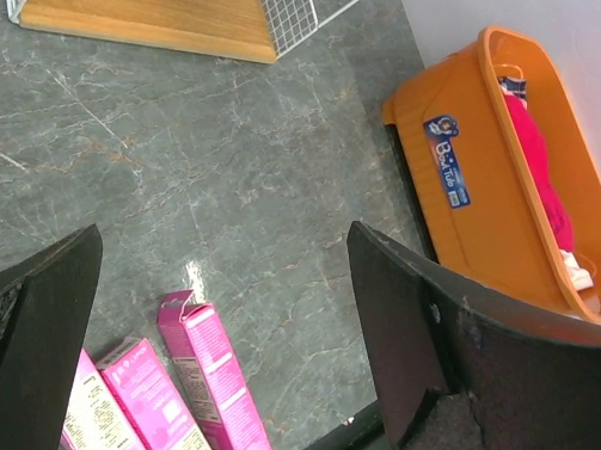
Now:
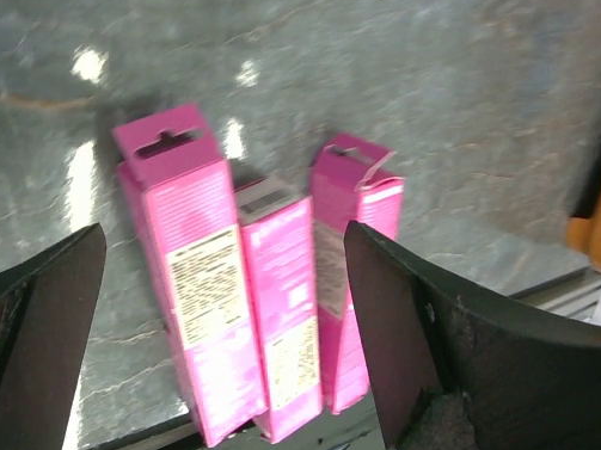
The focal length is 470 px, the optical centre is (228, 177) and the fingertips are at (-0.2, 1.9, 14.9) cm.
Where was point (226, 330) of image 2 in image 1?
out of view
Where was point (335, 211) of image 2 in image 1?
[178, 344]
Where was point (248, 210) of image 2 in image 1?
[107, 361]
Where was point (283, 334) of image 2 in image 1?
[174, 446]
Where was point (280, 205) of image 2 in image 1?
[127, 350]
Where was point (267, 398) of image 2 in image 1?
out of view
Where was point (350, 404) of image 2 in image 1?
out of view
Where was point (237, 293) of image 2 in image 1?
[117, 420]
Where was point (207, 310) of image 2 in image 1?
[97, 440]
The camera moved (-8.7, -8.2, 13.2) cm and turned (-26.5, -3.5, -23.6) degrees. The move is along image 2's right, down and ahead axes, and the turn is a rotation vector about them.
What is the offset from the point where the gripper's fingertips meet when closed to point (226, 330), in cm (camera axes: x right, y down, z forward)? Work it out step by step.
In image 1: out of view, so can't triangulate
Estimated depth ≈ 22.1 cm
Right of the camera = (x − centre x) × depth ÷ focal length = (226 − 228) × 22.1 ÷ 470 = -0.1 cm
Down from the camera = (y − centre y) × depth ÷ focal length = (330 − 177) × 22.1 ÷ 470 = 7.2 cm
From the fingertips = (right, down, depth) − fingertips = (-0.1, 7.2, 22.1) − (-0.2, 1.9, 14.9) = (0.1, 5.3, 7.2) cm
Between the fingers? no
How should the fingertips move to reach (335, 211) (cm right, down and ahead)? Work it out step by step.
In image 1: (178, 344)
Lens distortion: small
Without the rotation = (178, 344) rotated by (26.5, 3.5, 23.6) degrees = (192, 99)
Disparity in x = 192 − 335 = -143 px
Pixels from centre = 192 − 228 = -36 px
Depth = (focal length × move right − pixels from centre × move ahead) ÷ disparity = (470 × (-8.7) − (-36) × 13.2) ÷ (-143) = (-4089 − (-475.2)) ÷ (-143) = -3613.8 ÷ (-143) = 25.3 cm
Right of the camera = (x − centre x) × depth ÷ focal length = (335 − 228) × 25.3 ÷ 470 = 5.8 cm
Down from the camera = (y − centre y) × depth ÷ focal length = (211 − 177) × 25.3 ÷ 470 = 1.8 cm
From the fingertips = (right, down, depth) − fingertips = (5.8, 1.8, 25.3) − (-0.2, 1.9, 14.9) = (6.0, -0.1, 10.4) cm
Between the fingers? no
